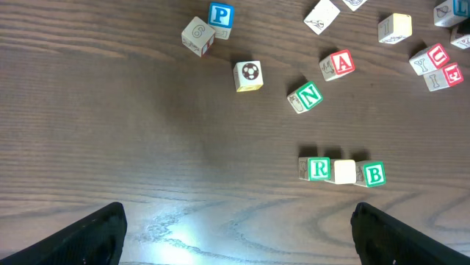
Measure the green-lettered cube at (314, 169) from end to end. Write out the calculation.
Real size ~ 3.9 cm
Edges: (299, 169), (330, 169)
Size in the image = 330 - 299 = 31 px
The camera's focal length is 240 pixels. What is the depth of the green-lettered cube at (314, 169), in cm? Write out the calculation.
Depth = focal length * real size / size in the image = 240 * 3.9 / 31 = 30.2 cm
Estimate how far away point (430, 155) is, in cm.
36.7
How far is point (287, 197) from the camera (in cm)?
32.3
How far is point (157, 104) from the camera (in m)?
0.30
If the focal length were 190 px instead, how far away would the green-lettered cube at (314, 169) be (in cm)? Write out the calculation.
Depth = focal length * real size / size in the image = 190 * 3.9 / 31 = 23.9 cm
